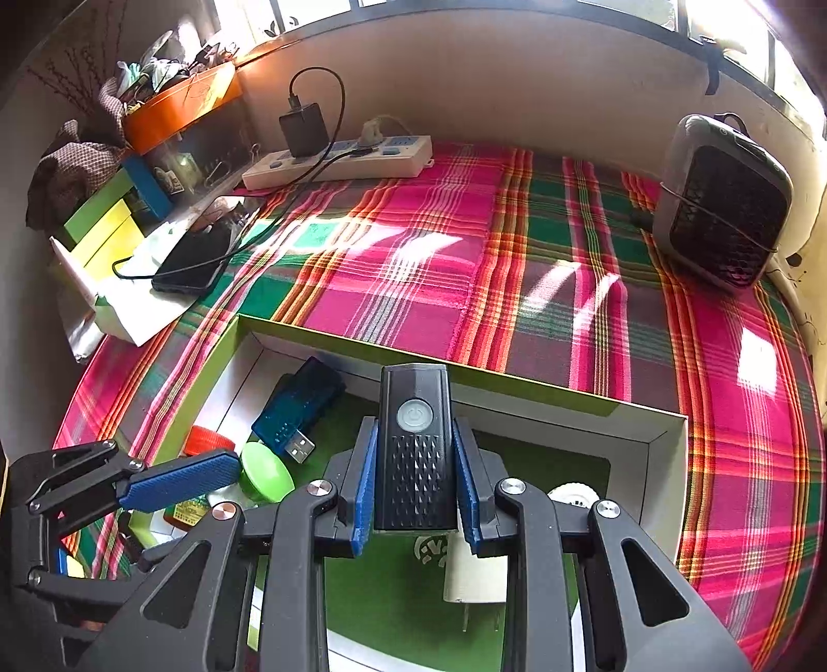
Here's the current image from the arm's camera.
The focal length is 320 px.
If pixels are streamed from the bottom row upward, does the round power button located at <414, 414> arrive after the power strip?
no

If this photo were converted to a disparity image with closer points shown lighter, which would be darker, the round power button located at <414, 414> or the power strip?
the power strip

